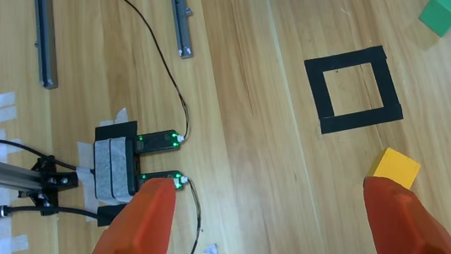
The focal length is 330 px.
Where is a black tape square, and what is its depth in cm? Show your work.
Location: (351, 60)
Edge pixels: (313, 97), (392, 82)
Size in the image = √((392 - 313)² + (97 - 82)²) = 80 px
True size ≈ 10.1 cm
Distance = focal length × true size / size in the image = 330 × 10.1 / 80 = 41.7 cm
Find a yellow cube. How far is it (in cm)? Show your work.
Location: (396, 168)
Edge pixels: (377, 160), (415, 178)
Size in the image = √((415 - 377)² + (178 - 160)²) = 42 px
True size ≈ 4.4 cm
Distance = focal length × true size / size in the image = 330 × 4.4 / 42 = 34.6 cm
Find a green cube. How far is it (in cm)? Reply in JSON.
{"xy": [448, 8], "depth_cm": 38.5}
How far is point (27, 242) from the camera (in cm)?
40.5
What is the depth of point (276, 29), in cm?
43.8
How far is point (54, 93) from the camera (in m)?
0.441
